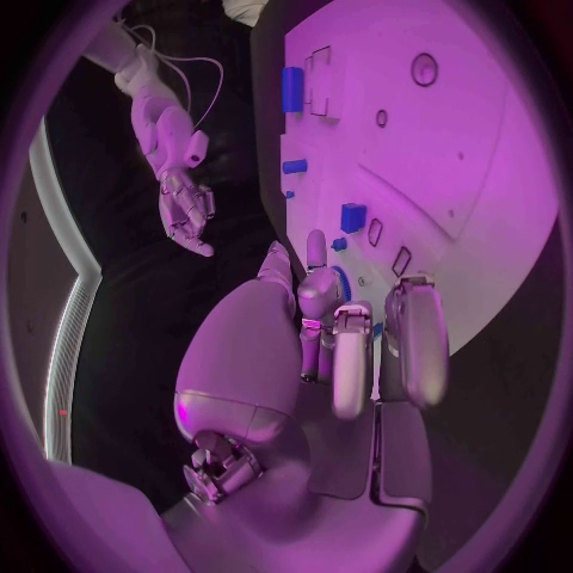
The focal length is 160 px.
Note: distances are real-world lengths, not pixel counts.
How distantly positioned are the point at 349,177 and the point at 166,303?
84.9 cm

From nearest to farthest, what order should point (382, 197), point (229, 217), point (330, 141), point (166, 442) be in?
point (382, 197), point (330, 141), point (166, 442), point (229, 217)

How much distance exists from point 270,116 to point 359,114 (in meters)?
0.354

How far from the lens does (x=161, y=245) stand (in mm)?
824

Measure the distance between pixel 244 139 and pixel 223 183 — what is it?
0.732 feet

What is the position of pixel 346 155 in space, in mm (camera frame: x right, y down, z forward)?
(65, -121, 158)

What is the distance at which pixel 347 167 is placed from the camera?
0.532ft

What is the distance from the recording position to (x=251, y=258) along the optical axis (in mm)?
831

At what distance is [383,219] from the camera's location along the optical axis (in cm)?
13.3

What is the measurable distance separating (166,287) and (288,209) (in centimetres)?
72.7

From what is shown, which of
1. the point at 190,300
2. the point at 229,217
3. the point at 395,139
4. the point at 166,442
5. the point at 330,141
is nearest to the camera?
the point at 395,139

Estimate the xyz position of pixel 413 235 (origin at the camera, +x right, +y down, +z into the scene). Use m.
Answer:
(0.100, -0.034, 0.108)

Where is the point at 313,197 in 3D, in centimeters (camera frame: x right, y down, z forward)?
(3.6, -11.2, 23.9)

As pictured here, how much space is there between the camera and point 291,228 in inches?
15.90

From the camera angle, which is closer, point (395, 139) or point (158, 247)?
point (395, 139)

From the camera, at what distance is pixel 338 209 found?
20.3 cm

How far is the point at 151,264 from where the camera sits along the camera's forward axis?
0.768 m

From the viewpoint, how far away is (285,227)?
451mm

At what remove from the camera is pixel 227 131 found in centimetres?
62.4

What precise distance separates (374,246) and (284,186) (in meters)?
0.248

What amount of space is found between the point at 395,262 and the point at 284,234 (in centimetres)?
38.3

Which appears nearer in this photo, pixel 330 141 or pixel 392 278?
pixel 392 278

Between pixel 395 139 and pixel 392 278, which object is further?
pixel 392 278
